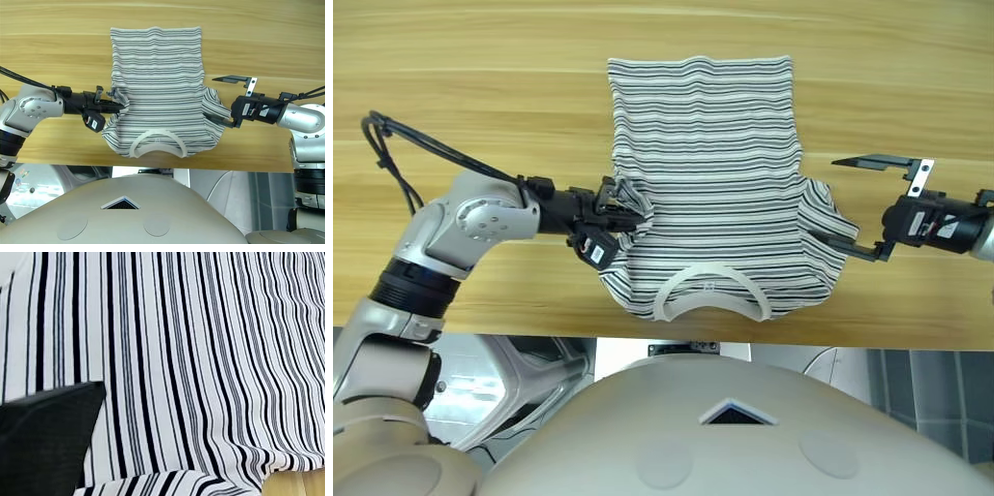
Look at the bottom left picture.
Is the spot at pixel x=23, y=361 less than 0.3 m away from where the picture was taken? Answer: yep
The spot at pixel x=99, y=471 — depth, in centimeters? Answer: 16.8 cm
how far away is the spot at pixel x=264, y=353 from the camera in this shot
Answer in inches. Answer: 10.1 in
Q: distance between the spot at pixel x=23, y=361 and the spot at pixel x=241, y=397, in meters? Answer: 0.150 m
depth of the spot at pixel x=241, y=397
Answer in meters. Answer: 0.225 m
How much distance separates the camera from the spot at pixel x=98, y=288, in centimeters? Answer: 20.9 cm
